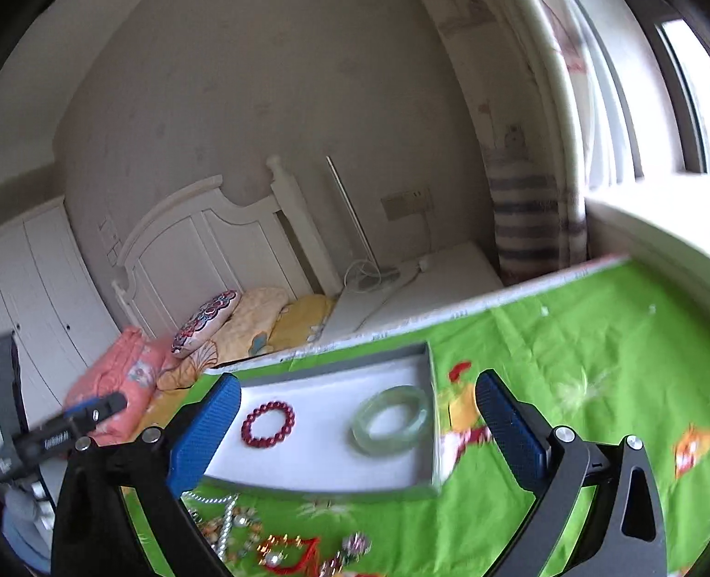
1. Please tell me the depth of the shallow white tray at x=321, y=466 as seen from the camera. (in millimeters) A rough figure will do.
235 mm
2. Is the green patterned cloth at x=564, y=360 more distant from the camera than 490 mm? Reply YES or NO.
NO
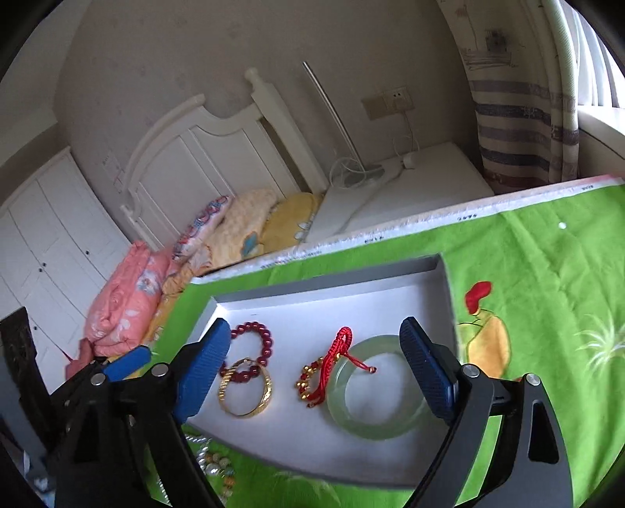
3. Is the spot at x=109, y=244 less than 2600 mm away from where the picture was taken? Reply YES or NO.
YES
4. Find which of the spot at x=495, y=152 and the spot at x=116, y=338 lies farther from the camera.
the spot at x=116, y=338
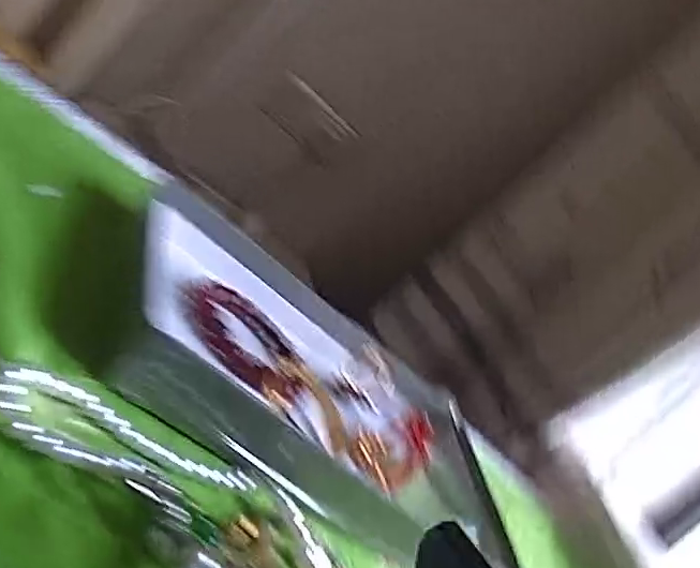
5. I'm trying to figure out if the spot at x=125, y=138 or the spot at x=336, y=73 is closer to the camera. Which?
the spot at x=125, y=138
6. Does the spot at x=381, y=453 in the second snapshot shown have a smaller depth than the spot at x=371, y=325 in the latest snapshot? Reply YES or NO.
YES
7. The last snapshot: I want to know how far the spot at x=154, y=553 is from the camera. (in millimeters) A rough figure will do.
187 mm
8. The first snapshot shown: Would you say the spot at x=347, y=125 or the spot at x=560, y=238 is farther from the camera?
the spot at x=347, y=125
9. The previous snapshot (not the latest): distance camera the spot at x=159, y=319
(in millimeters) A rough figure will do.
865 mm
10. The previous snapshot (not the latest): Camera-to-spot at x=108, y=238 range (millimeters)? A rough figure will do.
1596 mm
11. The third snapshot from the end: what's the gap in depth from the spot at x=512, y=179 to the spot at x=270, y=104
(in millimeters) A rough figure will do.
307 mm
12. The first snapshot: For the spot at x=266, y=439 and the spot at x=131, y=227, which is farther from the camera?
the spot at x=131, y=227
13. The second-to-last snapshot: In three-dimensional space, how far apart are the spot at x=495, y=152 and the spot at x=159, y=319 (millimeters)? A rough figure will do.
1309 mm
